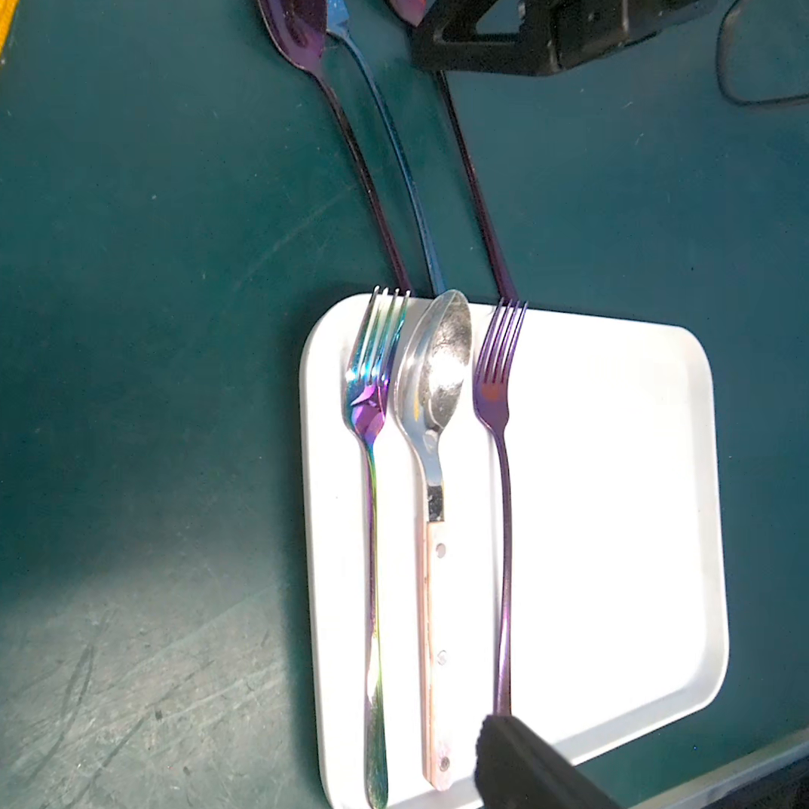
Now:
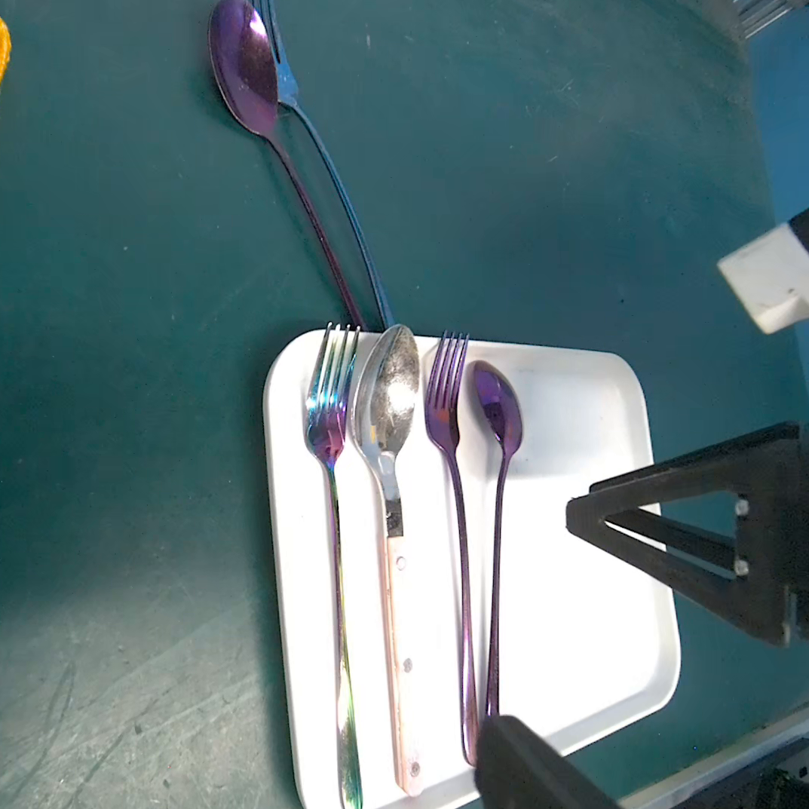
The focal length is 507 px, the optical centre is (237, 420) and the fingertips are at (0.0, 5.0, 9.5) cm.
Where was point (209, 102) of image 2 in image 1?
[250, 29]
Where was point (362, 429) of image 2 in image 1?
[405, 405]
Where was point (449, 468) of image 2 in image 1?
[496, 449]
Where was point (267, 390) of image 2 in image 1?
[304, 360]
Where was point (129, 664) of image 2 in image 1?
[150, 648]
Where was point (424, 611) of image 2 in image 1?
[463, 603]
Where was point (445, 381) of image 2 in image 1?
[497, 354]
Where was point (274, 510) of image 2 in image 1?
[307, 489]
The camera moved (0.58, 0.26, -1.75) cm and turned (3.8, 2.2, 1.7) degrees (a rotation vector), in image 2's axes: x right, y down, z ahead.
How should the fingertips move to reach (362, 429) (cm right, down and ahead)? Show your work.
Match in image 1: (405, 405)
Lens distortion: small
Corrected for the turn = (405, 405) rotated by (-3.8, -2.2, -1.7) degrees = (384, 434)
Disparity in x = 384 − 362 = 22 px
Pixels from centre = 384 − 237 = 147 px
Depth = (focal length × move right − pixels from centre × move ahead) ÷ disparity = (507 × 0.58 − 147 × (-1.75)) ÷ 22 = (294.06 − (-257.25)) ÷ 22 = 551.31 ÷ 22 = 25.1 cm
Right of the camera = (x − centre x) × depth ÷ focal length = (362 − 237) × 25.1 ÷ 507 = 6.2 cm
Down from the camera = (y − centre y) × depth ÷ focal length = (429 − 420) × 25.1 ÷ 507 = 0.4 cm
Offset = (right, down, depth) − fingertips = (6.2, 0.4, 25.1) − (0.0, 5.0, 9.5) = (6.2, -4.6, 15.6) cm
Between the fingers? no
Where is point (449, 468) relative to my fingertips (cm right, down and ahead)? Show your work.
Match in image 1: (496, 449)
Lens distortion: small
Corrected for the turn = (496, 449) rotated by (-3.8, -2.2, -1.7) degrees = (474, 475)
Disparity in x = 474 − 449 = 25 px
Pixels from centre = 474 − 237 = 237 px
Depth = (focal length × move right − pixels from centre × move ahead) ÷ disparity = (507 × 0.58 − 237 × (-1.75)) ÷ 25 = (294.06 − (-414.75)) ÷ 25 = 708.81 ÷ 25 = 28.4 cm
Right of the camera ≈ 11.9 cm
Down from the camera ≈ 2.5 cm
Offset = (right, down, depth) − fingertips = (11.9, 2.5, 28.4) − (0.0, 5.0, 9.5) = (11.9, -2.5, 18.9) cm
Between the fingers? no
